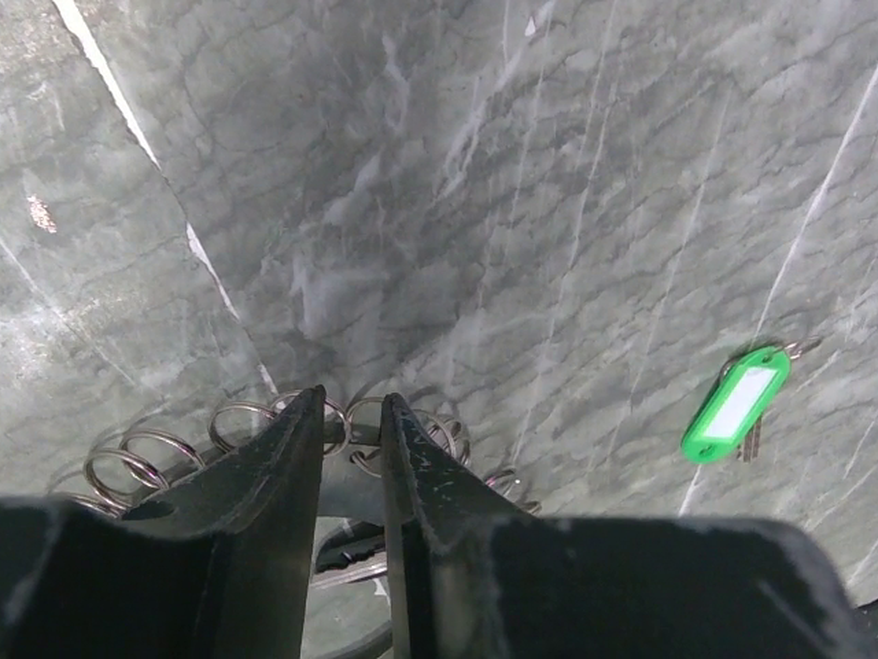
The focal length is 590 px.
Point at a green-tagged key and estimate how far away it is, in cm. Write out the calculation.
Pixel: (755, 376)
Endpoints: (691, 460), (779, 346)
Size in the image = √((779 - 691)² + (460 - 346)²) = 144 px
True size ≈ 4.9 cm
Depth = focal length × true size / size in the image = 590 × 4.9 / 144 = 20.1 cm
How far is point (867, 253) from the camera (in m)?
0.181
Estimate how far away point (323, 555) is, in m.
0.188
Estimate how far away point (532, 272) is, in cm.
15.6
